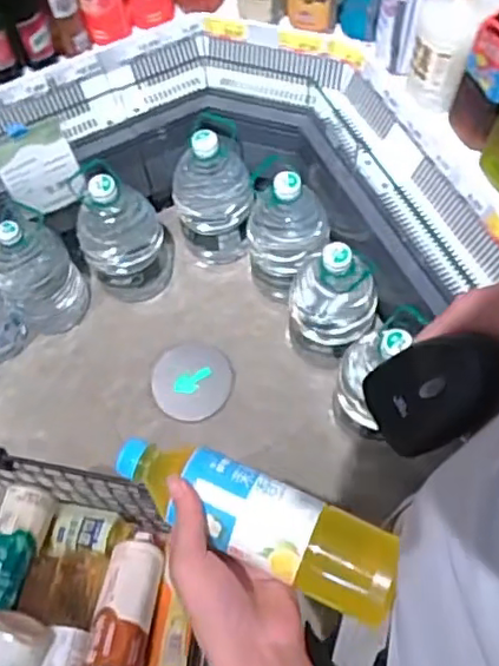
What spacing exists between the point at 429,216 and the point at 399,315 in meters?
0.23

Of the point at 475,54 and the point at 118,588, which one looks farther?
the point at 475,54

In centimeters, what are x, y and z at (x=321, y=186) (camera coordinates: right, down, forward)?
(15.3, -31.0, 141.0)

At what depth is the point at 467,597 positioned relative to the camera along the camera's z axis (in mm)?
328

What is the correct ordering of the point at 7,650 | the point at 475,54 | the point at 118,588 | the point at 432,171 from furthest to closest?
the point at 432,171
the point at 475,54
the point at 118,588
the point at 7,650

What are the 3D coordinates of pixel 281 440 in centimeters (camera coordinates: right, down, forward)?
(7.3, 24.3, 158.3)

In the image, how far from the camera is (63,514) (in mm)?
849

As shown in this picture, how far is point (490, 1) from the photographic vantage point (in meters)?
1.16

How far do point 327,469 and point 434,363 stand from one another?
1211mm

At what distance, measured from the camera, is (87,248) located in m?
1.52

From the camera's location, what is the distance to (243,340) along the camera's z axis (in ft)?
5.26

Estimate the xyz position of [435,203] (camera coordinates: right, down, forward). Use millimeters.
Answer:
(366, -255, 1308)

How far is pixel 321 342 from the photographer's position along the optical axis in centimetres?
147.3

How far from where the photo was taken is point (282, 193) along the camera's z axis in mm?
1324

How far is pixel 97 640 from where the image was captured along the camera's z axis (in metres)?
0.72

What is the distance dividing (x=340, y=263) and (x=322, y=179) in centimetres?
25.7

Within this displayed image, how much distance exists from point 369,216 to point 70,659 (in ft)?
3.20

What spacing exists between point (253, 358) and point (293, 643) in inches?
44.50

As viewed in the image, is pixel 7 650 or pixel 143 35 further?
pixel 143 35

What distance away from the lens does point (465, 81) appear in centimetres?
121.1

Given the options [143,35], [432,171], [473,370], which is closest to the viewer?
[473,370]

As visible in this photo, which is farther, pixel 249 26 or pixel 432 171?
pixel 249 26

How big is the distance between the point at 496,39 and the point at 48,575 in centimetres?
101.8
